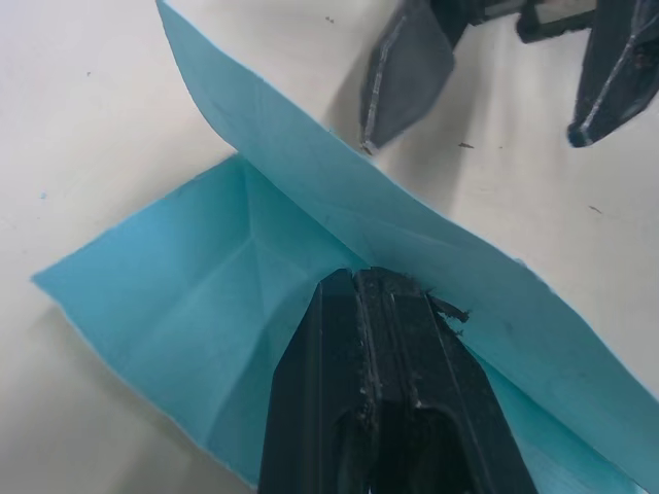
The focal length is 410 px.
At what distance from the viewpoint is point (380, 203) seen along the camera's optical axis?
8.1cm

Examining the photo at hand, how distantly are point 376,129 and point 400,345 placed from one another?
6.9 cm

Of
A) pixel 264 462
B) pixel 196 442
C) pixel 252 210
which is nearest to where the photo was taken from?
pixel 264 462

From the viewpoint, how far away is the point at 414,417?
0.056 metres

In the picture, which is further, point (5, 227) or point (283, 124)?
point (5, 227)

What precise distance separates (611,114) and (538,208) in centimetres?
6.9

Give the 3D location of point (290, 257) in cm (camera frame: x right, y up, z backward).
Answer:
(-1.0, -0.3, -10.4)

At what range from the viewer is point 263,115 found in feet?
0.238

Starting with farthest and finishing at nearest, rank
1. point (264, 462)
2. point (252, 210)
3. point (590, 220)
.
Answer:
1. point (590, 220)
2. point (252, 210)
3. point (264, 462)

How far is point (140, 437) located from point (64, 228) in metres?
0.060

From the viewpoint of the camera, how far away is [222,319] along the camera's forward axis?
3.78 inches

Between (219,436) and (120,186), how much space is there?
0.260ft

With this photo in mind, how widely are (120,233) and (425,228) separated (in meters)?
0.067

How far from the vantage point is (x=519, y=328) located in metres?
0.080

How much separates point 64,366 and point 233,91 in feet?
0.224

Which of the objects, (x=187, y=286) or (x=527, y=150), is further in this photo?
(x=527, y=150)

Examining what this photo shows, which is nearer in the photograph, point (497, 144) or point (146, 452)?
point (146, 452)

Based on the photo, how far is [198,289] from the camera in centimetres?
9.8

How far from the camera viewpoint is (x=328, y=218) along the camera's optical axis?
0.314 feet

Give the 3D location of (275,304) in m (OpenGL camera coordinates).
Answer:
(-0.013, -0.014, -0.097)

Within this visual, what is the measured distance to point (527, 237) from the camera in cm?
14.8

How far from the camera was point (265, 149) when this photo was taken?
0.086 metres

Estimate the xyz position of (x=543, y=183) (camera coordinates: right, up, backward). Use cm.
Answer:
(8.8, 2.6, -16.6)
